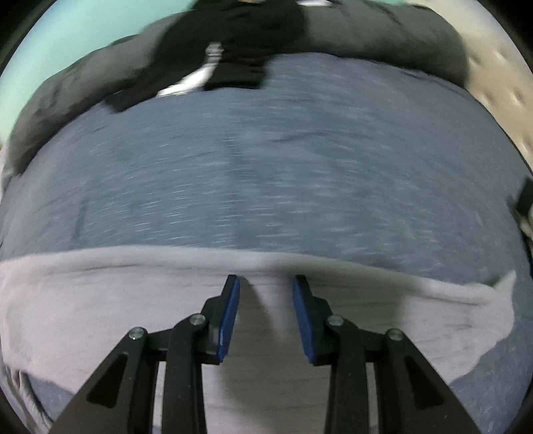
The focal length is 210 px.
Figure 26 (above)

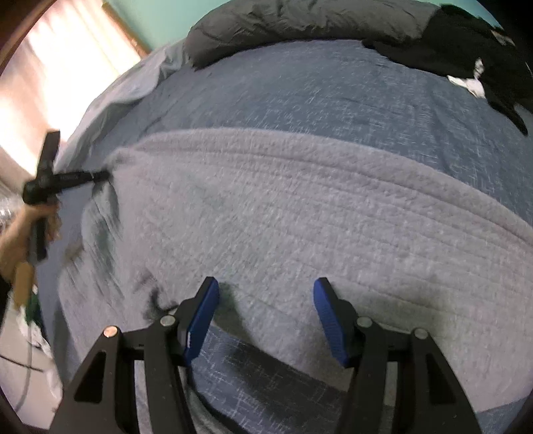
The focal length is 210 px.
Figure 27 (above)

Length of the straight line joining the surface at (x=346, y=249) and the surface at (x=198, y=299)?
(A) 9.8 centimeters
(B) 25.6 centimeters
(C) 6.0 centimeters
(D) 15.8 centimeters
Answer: (A)
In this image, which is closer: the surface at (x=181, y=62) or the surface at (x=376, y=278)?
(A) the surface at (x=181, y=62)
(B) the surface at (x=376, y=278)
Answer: (B)
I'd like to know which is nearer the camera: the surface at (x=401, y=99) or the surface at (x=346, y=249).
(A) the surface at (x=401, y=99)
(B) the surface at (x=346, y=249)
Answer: (B)
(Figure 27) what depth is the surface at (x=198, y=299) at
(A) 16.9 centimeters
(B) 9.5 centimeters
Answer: (B)
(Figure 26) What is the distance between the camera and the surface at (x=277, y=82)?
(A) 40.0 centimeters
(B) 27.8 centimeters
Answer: (B)
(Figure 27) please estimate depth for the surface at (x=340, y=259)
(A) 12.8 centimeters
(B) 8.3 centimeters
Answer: (A)
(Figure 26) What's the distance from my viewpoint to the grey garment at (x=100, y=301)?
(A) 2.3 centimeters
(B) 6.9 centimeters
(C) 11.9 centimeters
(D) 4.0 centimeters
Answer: (C)
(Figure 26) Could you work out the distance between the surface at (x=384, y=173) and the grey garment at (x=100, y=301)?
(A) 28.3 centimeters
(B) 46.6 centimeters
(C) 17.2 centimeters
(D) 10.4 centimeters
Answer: (A)
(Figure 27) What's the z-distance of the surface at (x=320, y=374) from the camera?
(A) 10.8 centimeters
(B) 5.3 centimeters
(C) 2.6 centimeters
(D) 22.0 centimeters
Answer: (A)
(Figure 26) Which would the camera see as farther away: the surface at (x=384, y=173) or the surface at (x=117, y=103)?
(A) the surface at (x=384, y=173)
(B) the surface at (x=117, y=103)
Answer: (B)
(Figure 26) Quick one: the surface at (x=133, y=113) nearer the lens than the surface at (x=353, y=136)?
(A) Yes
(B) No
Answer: (B)
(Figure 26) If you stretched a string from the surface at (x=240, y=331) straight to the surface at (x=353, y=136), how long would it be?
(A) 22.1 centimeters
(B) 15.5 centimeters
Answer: (A)
